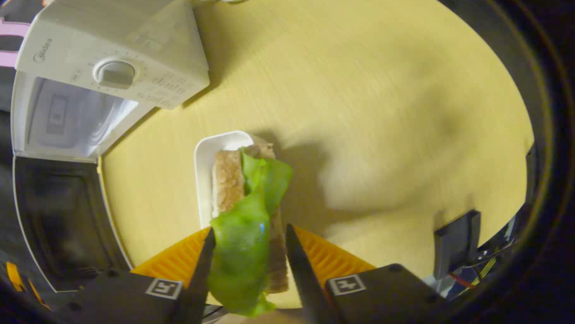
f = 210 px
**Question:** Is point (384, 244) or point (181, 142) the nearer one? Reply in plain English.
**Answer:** Depth-wise, of point (384, 244) and point (181, 142), the nearer is point (384, 244).

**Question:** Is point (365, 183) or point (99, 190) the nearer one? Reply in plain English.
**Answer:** Depth-wise, of point (365, 183) and point (99, 190), the nearer is point (365, 183).

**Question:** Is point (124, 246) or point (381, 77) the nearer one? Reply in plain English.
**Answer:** Depth-wise, of point (124, 246) and point (381, 77), the nearer is point (381, 77).

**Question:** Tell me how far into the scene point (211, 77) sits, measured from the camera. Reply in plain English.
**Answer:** The estimated depth of point (211, 77) from the camera is 25.6 centimeters.

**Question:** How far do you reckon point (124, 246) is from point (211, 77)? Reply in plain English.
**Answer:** The actual distance between point (124, 246) and point (211, 77) is close to 45.5 centimeters.

